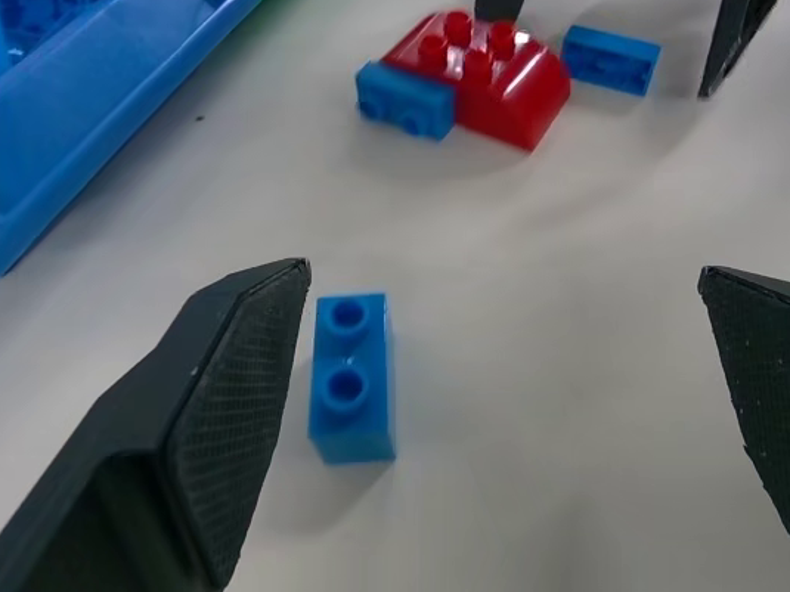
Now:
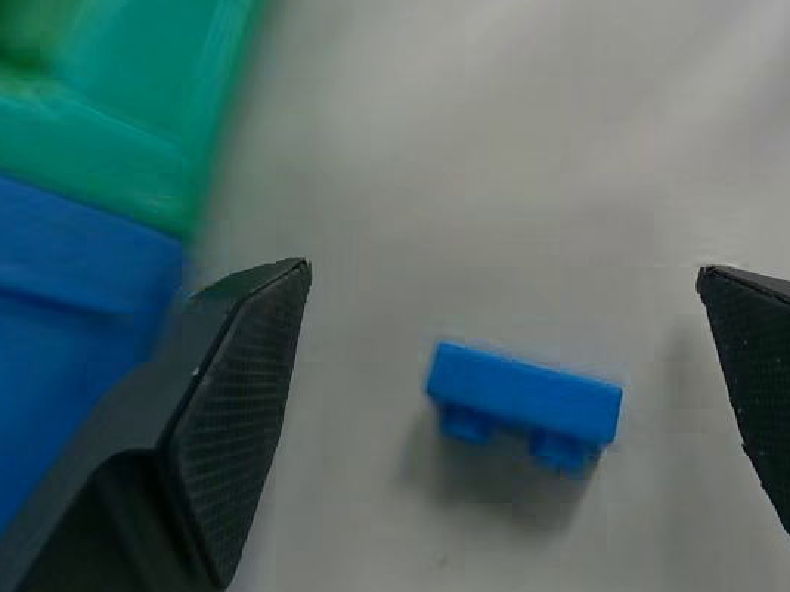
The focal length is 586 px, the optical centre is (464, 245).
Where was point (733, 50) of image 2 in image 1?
[616, 3]
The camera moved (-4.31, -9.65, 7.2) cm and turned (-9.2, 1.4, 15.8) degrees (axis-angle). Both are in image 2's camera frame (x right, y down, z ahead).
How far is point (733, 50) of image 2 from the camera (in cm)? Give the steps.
Same point in image 1: (616, 3)
Lens distortion: small
Without the rotation = (616, 3) rotated by (9.2, -1.4, -15.8) degrees = (523, -148)
Parallax in x = 523 - 733 = -210 px
Pixels from centre = 523 - 464 = 59 px
Depth = (focal length * move right - pixels from centre * move ahead) / parallax = (586 * (-4.31) - 59 * 7.2) / (-210) = (-2525.66 - 424.8) / (-210) = -2950.46 / (-210) = 14.0 cm
